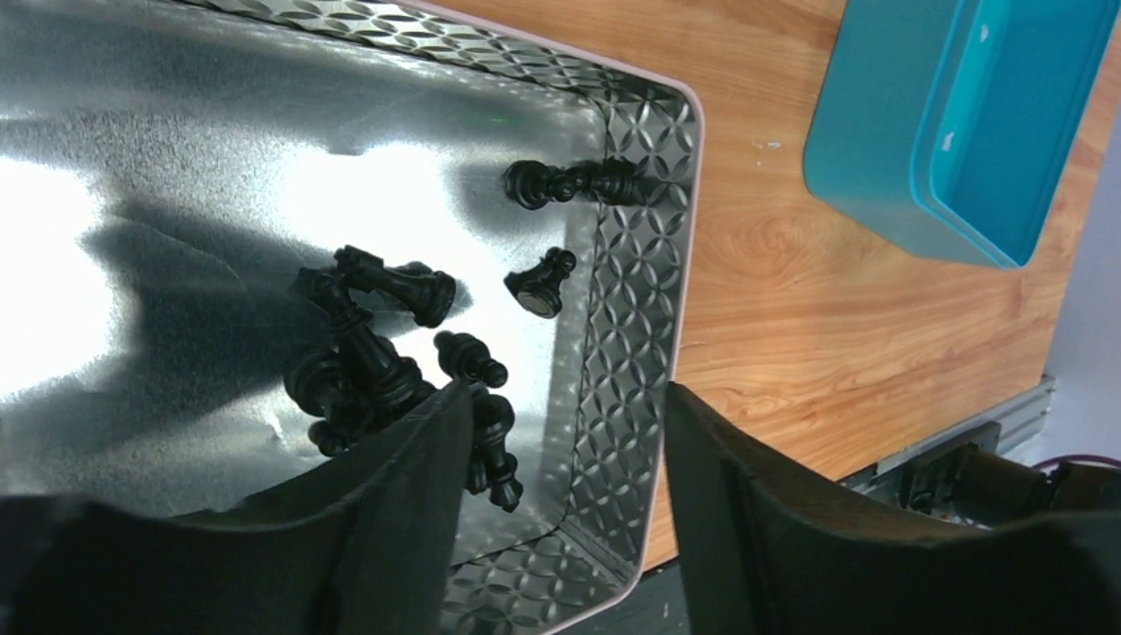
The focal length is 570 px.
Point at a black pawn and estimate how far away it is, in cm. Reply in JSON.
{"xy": [534, 285], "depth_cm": 19.4}
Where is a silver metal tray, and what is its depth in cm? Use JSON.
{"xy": [228, 144], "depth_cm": 13.9}
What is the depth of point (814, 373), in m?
0.343
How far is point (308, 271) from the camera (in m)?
0.157
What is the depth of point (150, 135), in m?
0.129
